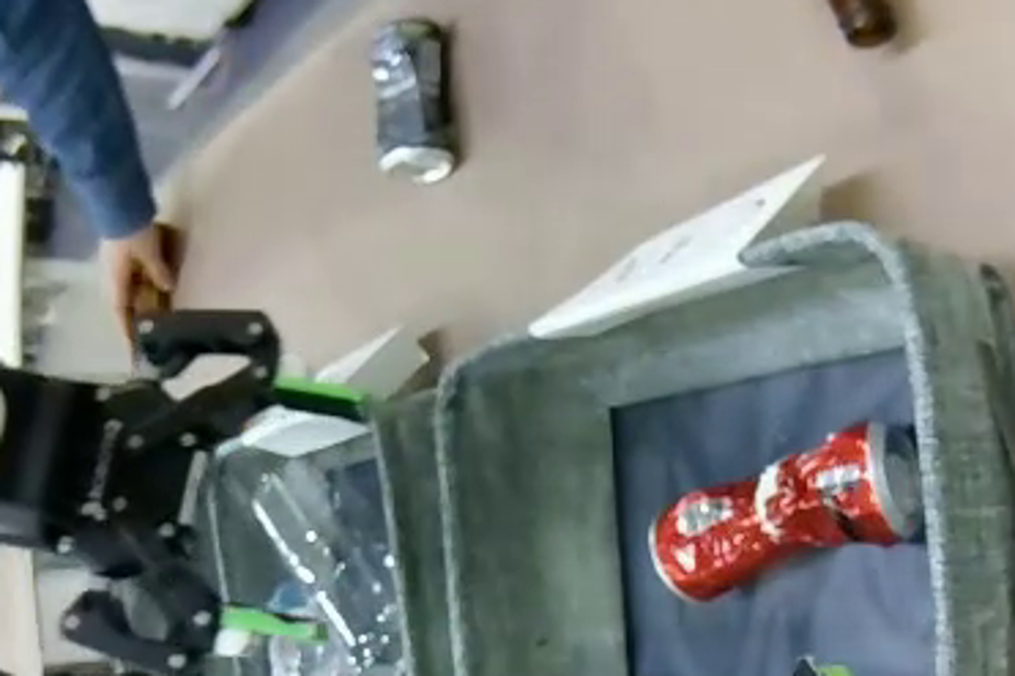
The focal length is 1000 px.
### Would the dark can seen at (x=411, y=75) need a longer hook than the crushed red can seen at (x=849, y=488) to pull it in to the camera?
yes

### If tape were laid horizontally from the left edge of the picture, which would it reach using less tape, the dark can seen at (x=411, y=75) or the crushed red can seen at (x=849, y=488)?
the dark can

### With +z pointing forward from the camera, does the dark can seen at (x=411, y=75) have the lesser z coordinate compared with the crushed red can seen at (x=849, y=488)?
no

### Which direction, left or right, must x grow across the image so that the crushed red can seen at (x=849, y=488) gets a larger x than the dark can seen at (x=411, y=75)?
right

